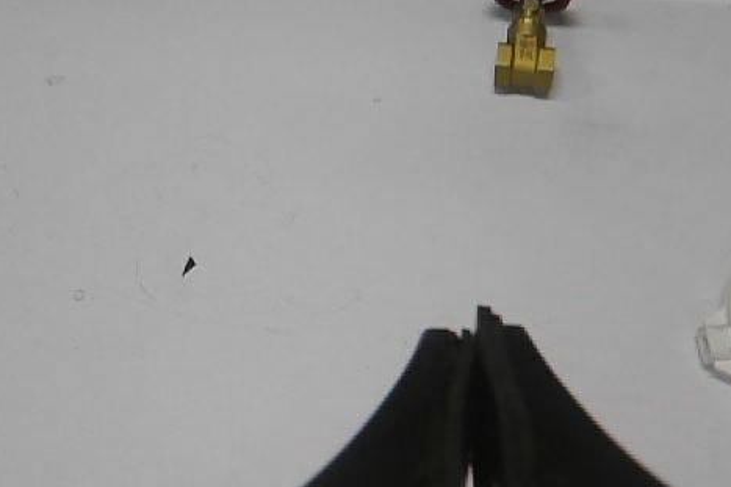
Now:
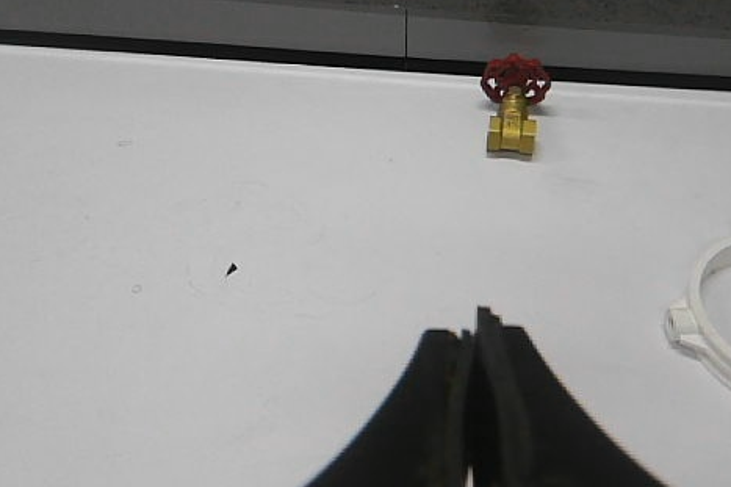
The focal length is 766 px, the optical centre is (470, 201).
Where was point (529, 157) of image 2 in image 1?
[546, 94]
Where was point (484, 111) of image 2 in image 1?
[493, 22]
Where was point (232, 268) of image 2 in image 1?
[190, 264]
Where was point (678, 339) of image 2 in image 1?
[712, 363]
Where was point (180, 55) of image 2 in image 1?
out of view
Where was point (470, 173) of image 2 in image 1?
[475, 117]
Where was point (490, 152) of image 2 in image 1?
[499, 89]
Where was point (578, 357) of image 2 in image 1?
[595, 383]
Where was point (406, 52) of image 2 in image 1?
out of view
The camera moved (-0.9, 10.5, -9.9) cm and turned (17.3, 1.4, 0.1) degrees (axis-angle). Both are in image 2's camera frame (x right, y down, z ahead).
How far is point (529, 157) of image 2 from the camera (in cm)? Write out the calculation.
In image 1: (546, 94)
Lens distortion: small
With the camera's turn undone = (546, 94) rotated by (-17.3, -1.4, -0.1) degrees = (527, 327)
Disparity in y = 327 - 157 = 170 px
Pixels from centre = 327 - 201 = 126 px
Depth = (focal length · move down - pixels from centre · move ahead) / disparity = (766 · 10.5 - 126 · (-9.9)) / 170 = (8043 - (-1247.4)) / 170 = 9290.4 / 170 = 54.6 cm
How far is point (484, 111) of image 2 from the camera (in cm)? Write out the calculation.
In image 1: (493, 22)
Lens distortion: small
With the camera's turn undone = (493, 22) rotated by (-17.3, -1.4, -0.1) degrees = (474, 257)
Disparity in y = 257 - 111 = 146 px
Pixels from centre = 257 - 201 = 56 px
Depth = (focal length · move down - pixels from centre · move ahead) / disparity = (766 · 10.5 - 56 · (-9.9)) / 146 = (8043 - (-554.4)) / 146 = 8597.4 / 146 = 58.9 cm
